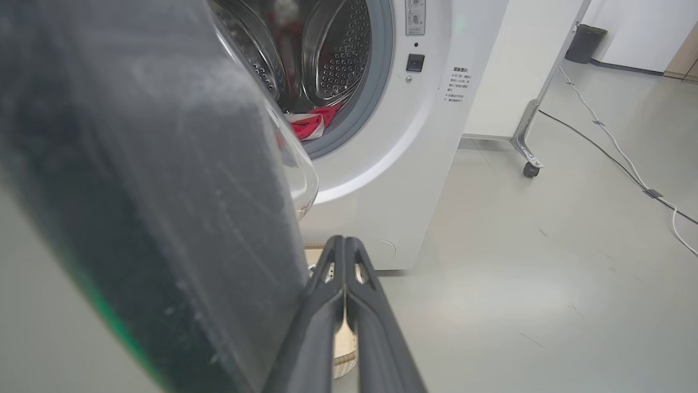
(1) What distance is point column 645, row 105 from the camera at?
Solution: Point column 645, row 105 sits about 63.8 in away.
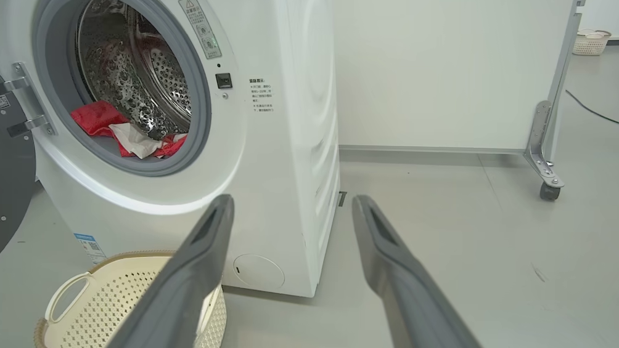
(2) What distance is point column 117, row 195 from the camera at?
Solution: Point column 117, row 195 sits about 21.6 in away.
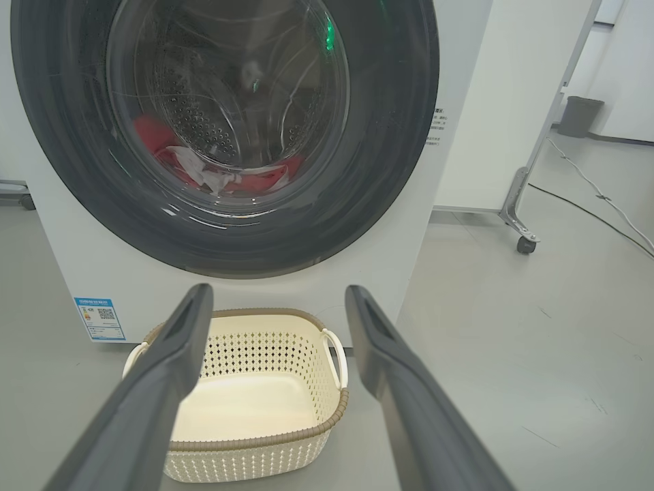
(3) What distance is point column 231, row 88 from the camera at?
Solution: Point column 231, row 88 sits about 15.1 in away.
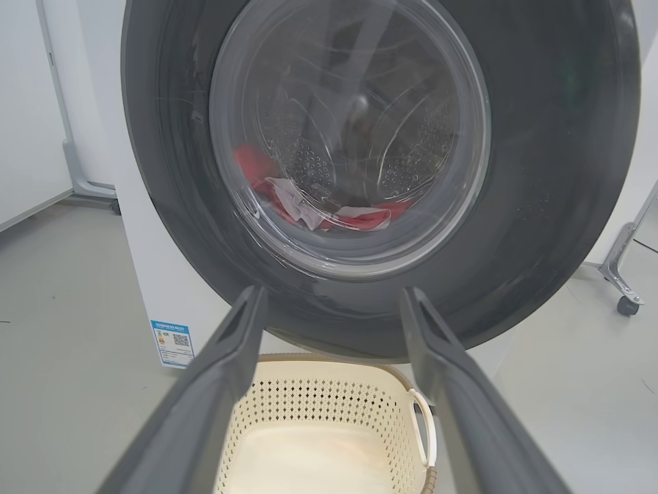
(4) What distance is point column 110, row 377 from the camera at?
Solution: Point column 110, row 377 sits about 20.1 in away.
